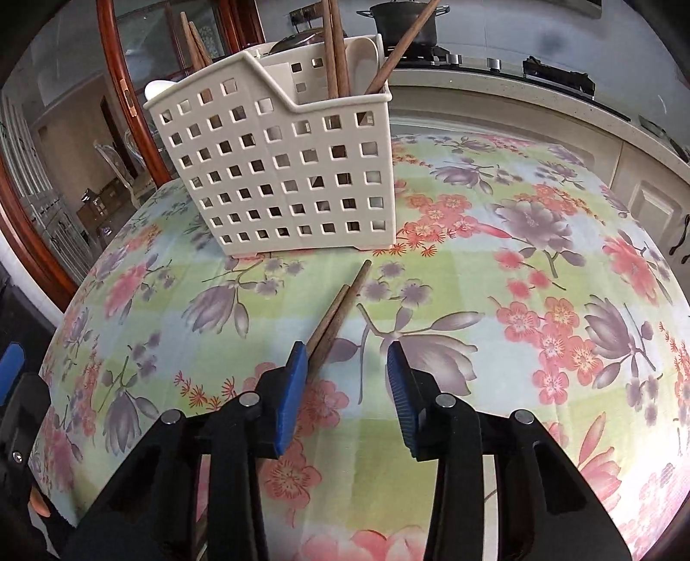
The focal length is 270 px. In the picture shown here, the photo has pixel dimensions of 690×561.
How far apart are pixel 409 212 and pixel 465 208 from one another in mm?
52

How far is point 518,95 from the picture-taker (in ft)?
1.086

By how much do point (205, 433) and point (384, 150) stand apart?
14.9 cm

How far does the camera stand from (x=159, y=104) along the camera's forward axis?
0.343ft

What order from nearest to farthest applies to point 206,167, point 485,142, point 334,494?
1. point 334,494
2. point 206,167
3. point 485,142

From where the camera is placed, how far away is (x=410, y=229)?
0.202m

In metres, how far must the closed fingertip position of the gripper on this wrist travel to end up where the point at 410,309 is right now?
0.050

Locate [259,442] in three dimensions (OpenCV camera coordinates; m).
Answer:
(-0.024, 0.043, 0.061)

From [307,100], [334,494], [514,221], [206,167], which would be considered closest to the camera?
[334,494]

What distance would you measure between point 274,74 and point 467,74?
0.452 m

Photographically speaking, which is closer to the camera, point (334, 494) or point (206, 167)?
point (334, 494)

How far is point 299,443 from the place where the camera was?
0.366ft

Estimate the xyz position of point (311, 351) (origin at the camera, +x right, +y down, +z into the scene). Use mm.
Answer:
(-20, 37, 145)

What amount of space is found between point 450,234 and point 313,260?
0.106 metres

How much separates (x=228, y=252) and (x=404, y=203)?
15.9 centimetres

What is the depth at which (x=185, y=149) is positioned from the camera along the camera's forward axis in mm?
132

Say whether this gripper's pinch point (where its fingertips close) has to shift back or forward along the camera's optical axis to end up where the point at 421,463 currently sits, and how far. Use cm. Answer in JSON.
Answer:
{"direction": "back", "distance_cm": 3.1}

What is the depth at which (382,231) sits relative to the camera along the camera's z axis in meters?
0.175

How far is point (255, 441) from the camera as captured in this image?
62 mm

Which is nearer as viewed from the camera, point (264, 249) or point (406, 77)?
point (264, 249)

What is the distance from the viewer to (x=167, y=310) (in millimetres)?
189

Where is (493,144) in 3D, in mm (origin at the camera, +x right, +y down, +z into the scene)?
(219, -210, 312)

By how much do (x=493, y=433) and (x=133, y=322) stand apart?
0.273 metres

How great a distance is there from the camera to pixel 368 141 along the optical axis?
0.418 feet

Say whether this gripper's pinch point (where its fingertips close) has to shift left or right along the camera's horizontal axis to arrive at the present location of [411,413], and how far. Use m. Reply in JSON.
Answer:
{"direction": "right", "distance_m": 0.018}

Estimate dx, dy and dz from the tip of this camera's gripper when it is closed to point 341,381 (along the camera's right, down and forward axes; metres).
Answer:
(-0.004, 0.013, 0.003)
